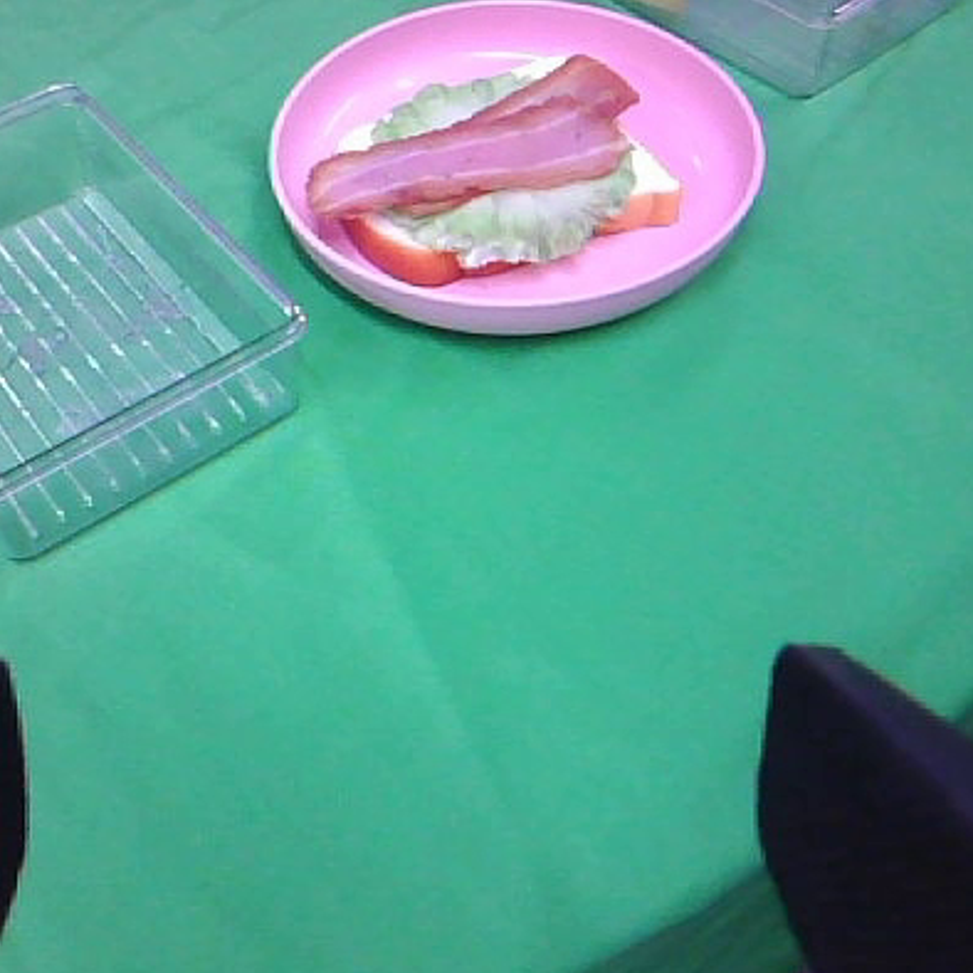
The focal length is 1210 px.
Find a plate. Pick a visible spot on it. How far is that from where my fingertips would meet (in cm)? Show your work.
Where the fingertips would meet: pixel (387, 737), depth ≈ 12.1 cm
Plate: pixel (697, 119), depth ≈ 55.0 cm
Forward = object depth - fingertip depth = 55.0 - 12.1 = 42.9 cm
Right of the fingertips ≈ 13.9 cm
Down from the fingertips ≈ -16.5 cm
Distance = √(forward² + right² + down²) = √(42.9² + 13.9² + (-16.5)²) = 48.0 cm
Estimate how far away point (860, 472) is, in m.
0.440
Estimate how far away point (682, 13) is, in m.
0.615
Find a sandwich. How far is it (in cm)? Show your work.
Location: (495, 174)
Edges: (316, 214), (631, 140)
Apparent span = √((631 - 316)² + (214 - 140)²) = 324 px
Real span ≈ 13.7 cm
Distance from the camera = focal length × real span / apparent span = 1210 × 13.7 / 324 = 51.2 cm
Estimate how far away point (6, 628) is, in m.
0.414
